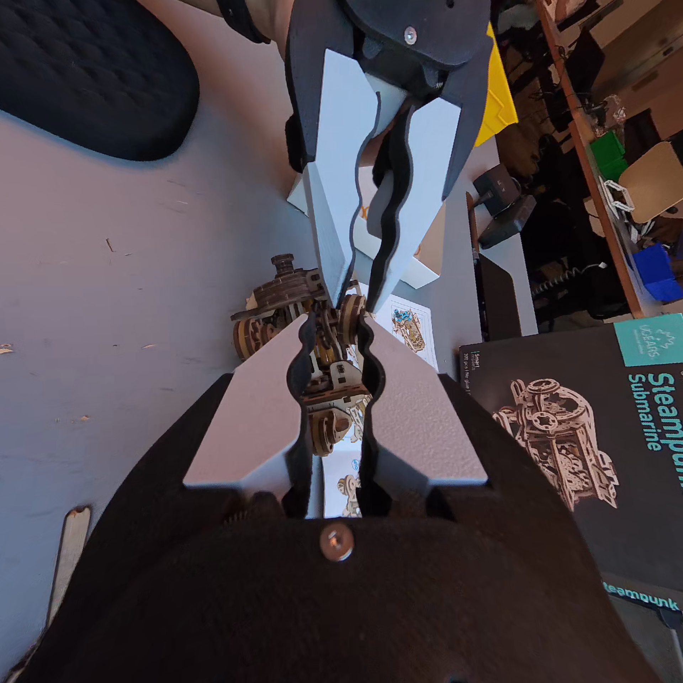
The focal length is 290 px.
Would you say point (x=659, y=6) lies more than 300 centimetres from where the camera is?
yes
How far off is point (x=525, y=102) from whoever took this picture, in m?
3.718
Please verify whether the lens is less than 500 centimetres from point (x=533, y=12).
yes
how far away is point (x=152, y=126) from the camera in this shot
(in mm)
186
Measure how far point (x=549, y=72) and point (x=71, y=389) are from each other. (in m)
2.935
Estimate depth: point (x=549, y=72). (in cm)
189.5
